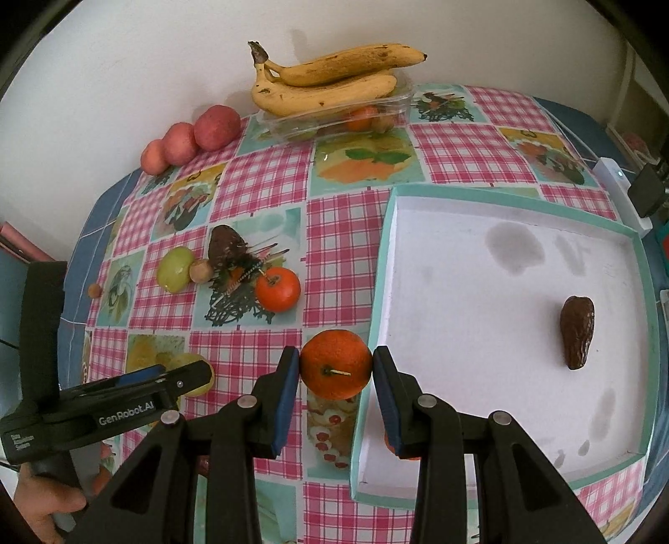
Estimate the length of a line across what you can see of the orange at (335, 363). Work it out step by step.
Physical size ≈ 3.4 cm
Edge pixels: (335, 329), (335, 400)
Apparent size = 400 - 329 = 71 px
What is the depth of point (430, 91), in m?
0.29
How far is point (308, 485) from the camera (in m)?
0.16
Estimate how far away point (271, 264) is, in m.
0.24
